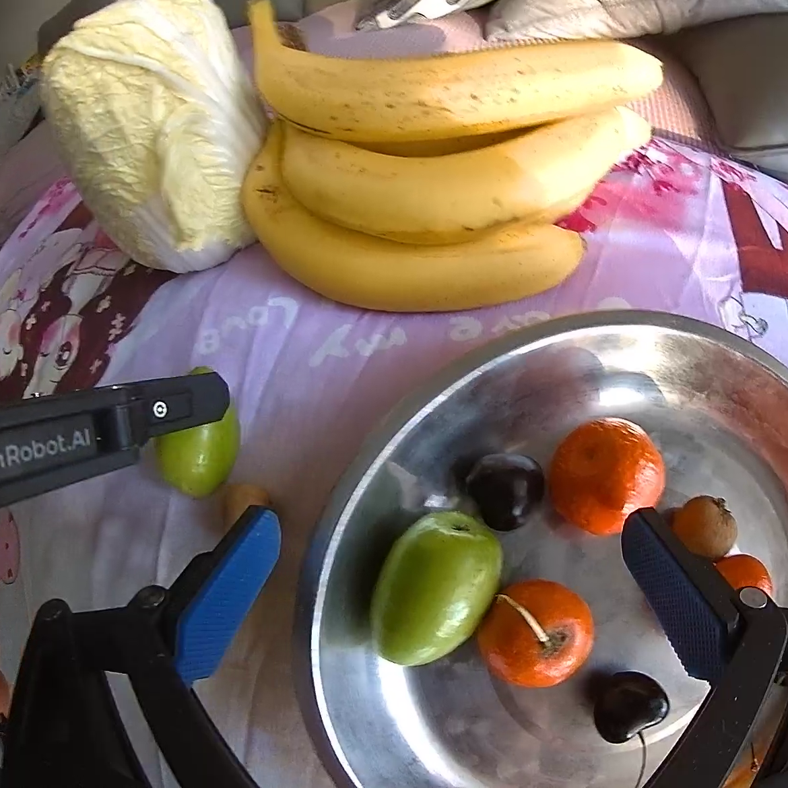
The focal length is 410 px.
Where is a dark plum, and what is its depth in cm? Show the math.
Position in the image: (506, 483)
Endpoints: (474, 463), (532, 510)
Apparent span = sqrt((532 - 474)^2 + (510 - 463)^2) = 75 px
Physical span: about 2.6 cm
Distance from the camera = focal length * physical span / apparent span = 410 * 2.6 / 75 = 14.2 cm
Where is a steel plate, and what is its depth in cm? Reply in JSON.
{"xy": [776, 384], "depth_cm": 12.8}
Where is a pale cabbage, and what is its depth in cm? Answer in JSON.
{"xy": [149, 135], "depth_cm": 10.6}
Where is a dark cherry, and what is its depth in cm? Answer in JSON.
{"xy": [630, 706], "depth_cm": 9.7}
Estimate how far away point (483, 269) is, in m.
0.173
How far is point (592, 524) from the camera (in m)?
0.123
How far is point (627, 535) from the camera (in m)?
0.101
